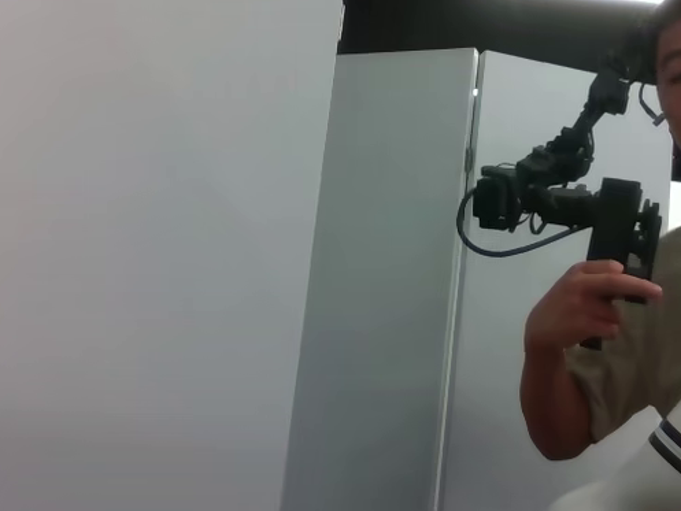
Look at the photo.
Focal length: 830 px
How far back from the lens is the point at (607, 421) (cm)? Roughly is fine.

100cm

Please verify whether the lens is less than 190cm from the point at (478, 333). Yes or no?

yes

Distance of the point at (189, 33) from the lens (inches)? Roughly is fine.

36in

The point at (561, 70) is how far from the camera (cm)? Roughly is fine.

147cm

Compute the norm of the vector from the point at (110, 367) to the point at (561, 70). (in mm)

987mm

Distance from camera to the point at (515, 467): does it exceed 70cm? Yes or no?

yes

